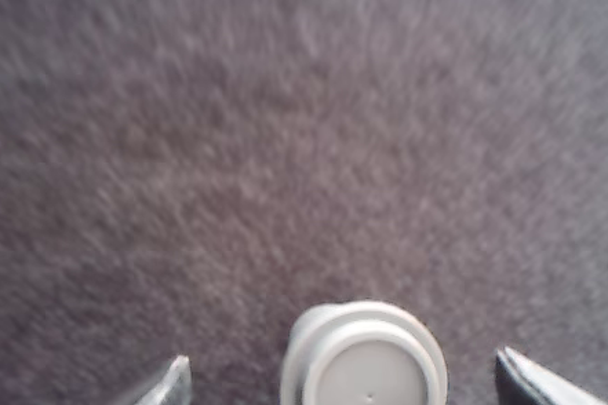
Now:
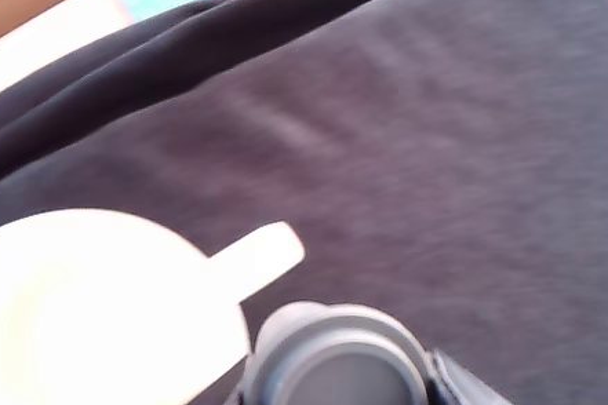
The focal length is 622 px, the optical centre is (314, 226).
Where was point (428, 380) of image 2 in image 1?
on the gripper
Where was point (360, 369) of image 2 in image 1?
moved
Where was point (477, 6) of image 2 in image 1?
out of view
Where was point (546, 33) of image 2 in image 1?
out of view
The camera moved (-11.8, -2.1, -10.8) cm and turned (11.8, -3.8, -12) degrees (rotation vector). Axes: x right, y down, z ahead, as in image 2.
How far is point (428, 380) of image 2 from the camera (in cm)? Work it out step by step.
Match in image 1: it moves with the camera, so can't triangulate
Estimated depth ≈ 11.8 cm
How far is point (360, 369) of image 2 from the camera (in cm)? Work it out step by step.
Match in image 1: it moved, so can't triangulate
Estimated depth ≈ 11.2 cm
